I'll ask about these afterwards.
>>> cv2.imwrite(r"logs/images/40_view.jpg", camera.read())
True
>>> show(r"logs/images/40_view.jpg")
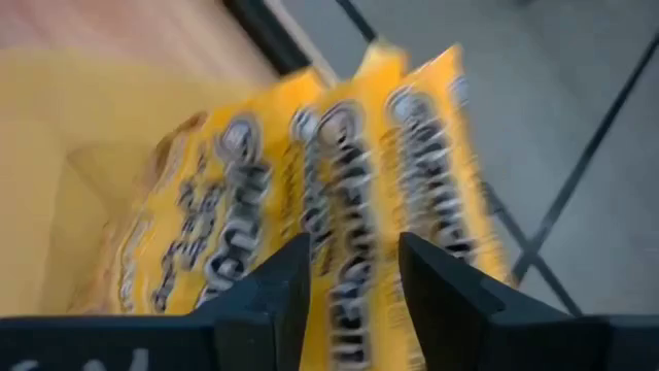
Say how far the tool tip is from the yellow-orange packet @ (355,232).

0.6 cm

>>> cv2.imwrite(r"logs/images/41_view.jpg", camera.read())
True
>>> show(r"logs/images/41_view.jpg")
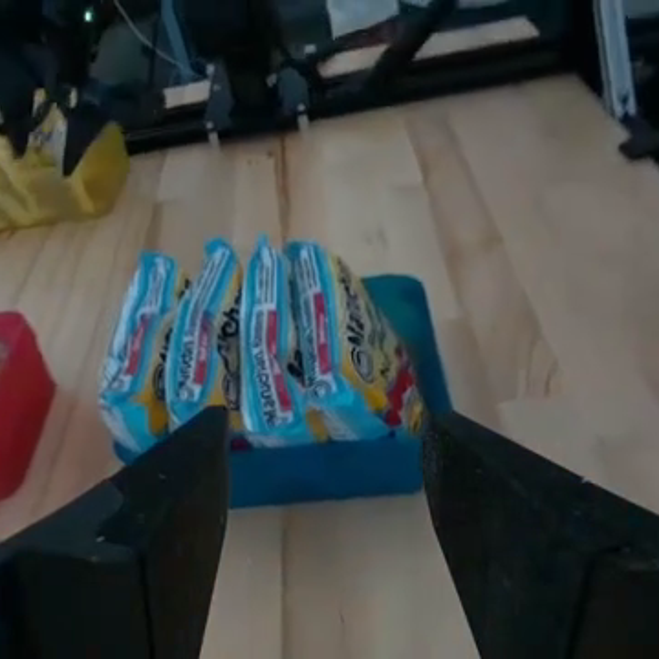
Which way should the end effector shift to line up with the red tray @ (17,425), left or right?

left

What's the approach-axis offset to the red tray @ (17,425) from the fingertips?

26.8 cm

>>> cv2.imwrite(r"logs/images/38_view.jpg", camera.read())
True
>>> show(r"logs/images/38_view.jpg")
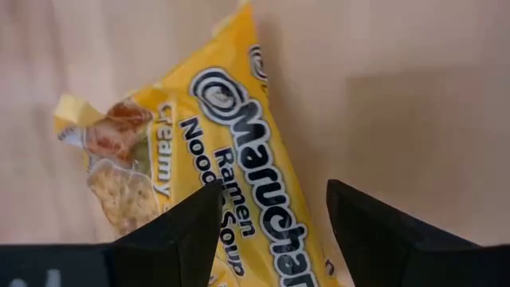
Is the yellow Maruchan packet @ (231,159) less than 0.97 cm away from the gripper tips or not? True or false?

false

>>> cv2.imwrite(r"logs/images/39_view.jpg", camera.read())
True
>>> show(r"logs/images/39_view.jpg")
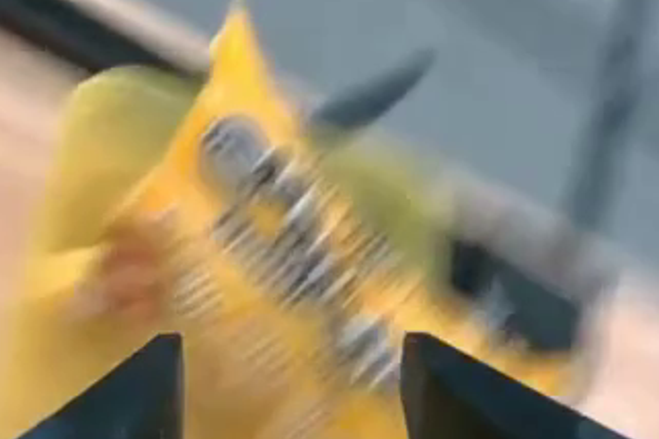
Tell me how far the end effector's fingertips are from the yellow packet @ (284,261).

9.4 cm

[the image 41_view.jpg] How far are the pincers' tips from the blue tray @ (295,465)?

21.5 cm

